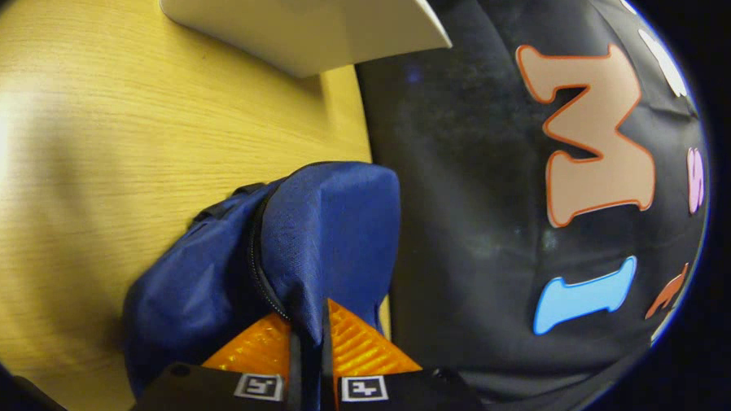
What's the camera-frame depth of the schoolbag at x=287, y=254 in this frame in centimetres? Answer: Somewhere near 11.7cm.
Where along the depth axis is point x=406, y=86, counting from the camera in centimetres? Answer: It's roughly 45.3cm from the lens.
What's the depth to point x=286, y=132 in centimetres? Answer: Roughly 24.3cm from the viewpoint.
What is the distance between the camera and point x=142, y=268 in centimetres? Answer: Roughly 9.6cm from the viewpoint.
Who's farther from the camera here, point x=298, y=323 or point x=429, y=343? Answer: Point x=429, y=343, I'd say.
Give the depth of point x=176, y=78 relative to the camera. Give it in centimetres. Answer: Somewhere near 11.9cm.
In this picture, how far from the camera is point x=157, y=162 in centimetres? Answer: 11.2cm or so.
